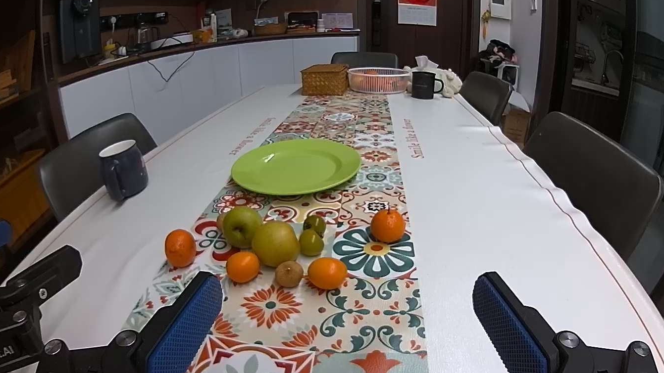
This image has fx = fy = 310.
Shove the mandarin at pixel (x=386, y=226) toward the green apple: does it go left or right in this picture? left
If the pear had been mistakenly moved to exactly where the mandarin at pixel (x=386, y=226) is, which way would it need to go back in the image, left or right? left
